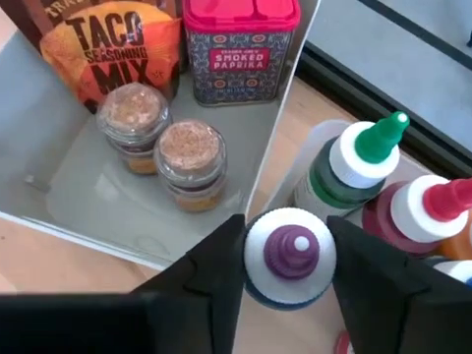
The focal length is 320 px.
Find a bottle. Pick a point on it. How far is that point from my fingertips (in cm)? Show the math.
Where the fingertips would meet: pixel (290, 230), depth ~ 10.9 cm
Bottle: pixel (416, 214), depth ~ 13.2 cm
Ahead = object depth - fingertip depth = 13.2 - 10.9 = 2.3 cm
Right of the fingertips ~ 5.5 cm
Down from the fingertips ~ -0.2 cm
Total distance = sqrt(ahead**2 + right**2 + down**2) = sqrt(2.3**2 + 5.5**2 + (-0.2)**2) = 6.0 cm
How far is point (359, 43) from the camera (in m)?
1.370
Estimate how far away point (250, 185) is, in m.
0.224
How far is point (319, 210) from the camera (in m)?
0.177
